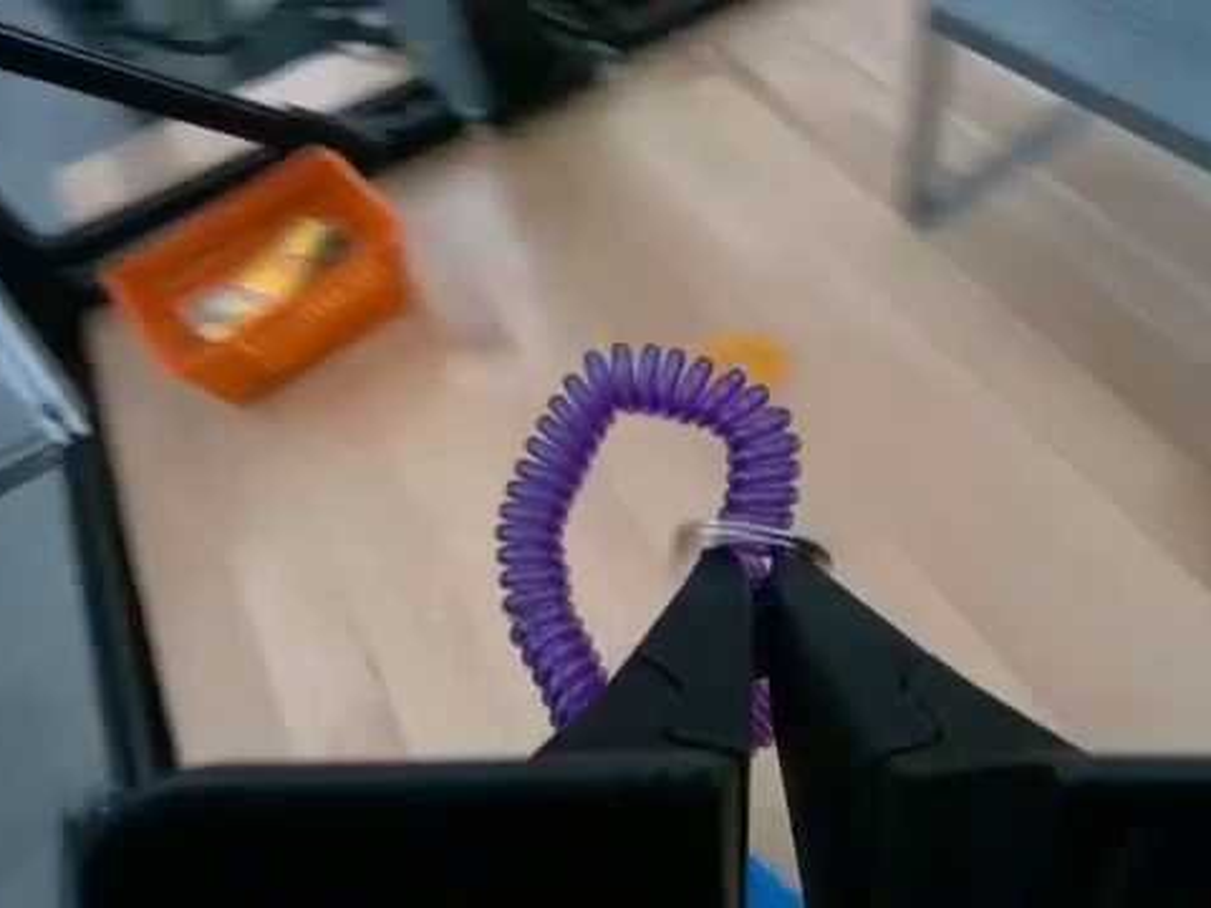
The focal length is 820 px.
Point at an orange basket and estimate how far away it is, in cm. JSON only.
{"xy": [311, 187], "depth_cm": 51.6}
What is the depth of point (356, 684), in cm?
37.9
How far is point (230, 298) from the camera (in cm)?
48.1
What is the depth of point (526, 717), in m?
0.360
